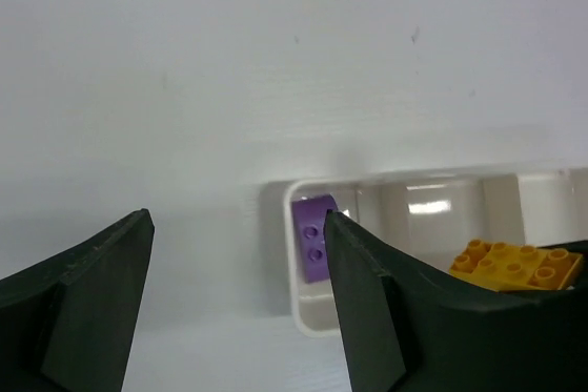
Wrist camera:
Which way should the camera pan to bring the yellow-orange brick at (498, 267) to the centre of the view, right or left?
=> Right
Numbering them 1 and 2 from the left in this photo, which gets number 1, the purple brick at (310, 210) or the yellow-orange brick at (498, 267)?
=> The purple brick
